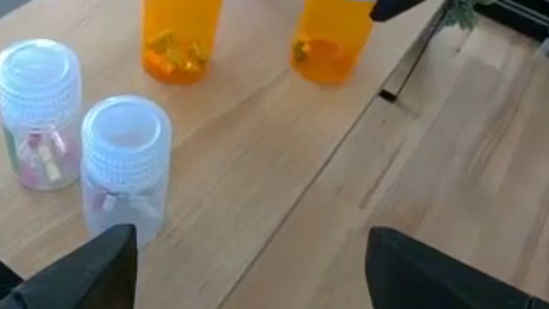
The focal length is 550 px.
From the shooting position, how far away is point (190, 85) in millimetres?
300

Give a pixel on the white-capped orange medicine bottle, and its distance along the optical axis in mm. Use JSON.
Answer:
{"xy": [337, 10], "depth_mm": 285}

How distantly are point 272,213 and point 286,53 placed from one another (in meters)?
0.118

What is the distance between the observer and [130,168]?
0.196 meters

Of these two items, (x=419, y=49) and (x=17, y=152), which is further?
(x=419, y=49)

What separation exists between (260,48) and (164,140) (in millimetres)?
150

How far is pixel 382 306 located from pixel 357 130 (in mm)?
426

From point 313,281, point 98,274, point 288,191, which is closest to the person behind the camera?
point 98,274

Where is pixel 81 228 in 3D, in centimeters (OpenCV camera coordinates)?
(-8.4, 3.2, 23.0)

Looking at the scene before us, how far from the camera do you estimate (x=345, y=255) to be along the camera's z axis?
16.96 inches

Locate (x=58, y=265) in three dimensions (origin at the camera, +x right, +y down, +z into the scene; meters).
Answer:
(-0.034, 0.017, 0.082)

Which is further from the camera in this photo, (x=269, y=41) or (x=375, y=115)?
(x=375, y=115)

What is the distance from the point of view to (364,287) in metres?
0.417

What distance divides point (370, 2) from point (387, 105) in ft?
0.914

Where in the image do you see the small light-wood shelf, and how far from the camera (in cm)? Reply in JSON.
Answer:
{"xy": [227, 171], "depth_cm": 26.8}

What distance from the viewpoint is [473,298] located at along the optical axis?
3.04 inches

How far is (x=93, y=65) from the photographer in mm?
292

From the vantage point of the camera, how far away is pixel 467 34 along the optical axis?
0.655m

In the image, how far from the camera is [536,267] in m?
0.464
